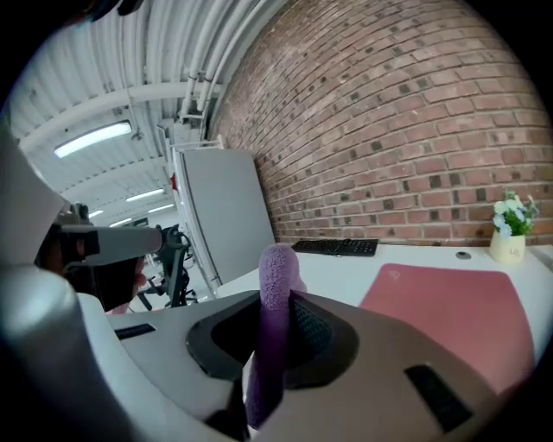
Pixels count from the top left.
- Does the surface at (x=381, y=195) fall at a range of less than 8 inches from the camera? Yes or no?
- no
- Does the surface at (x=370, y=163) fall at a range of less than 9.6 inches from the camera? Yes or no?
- no
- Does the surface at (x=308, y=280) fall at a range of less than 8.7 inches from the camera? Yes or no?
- no
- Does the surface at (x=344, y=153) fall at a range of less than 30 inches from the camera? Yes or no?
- yes
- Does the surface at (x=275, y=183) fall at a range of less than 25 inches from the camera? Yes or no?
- no
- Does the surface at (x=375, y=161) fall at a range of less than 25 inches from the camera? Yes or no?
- yes
